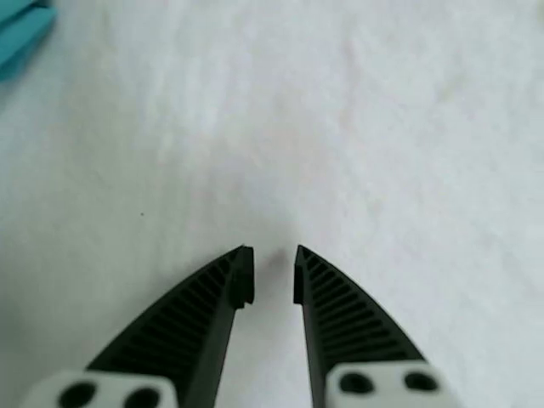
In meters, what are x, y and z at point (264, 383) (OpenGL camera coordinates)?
(-0.002, -0.063, -0.135)

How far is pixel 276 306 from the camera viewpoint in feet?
0.44

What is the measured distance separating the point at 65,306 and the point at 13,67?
85mm

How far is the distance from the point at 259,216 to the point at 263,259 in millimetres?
15

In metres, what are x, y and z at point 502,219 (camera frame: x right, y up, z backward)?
(0.075, -0.005, -0.125)

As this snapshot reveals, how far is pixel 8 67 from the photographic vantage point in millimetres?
127

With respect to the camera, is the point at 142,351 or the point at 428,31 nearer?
the point at 142,351

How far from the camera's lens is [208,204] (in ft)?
0.44

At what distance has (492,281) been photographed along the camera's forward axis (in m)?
0.13

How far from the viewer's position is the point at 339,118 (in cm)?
12.9

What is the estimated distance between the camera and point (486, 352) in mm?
128

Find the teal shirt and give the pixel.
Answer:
[21, 35]

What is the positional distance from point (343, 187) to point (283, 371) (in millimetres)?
67

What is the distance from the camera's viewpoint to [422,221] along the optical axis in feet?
0.42

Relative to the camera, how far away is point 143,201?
13.8 centimetres

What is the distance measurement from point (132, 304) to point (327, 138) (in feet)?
0.30

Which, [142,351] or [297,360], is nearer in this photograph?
[142,351]

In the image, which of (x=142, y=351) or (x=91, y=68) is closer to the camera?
(x=142, y=351)
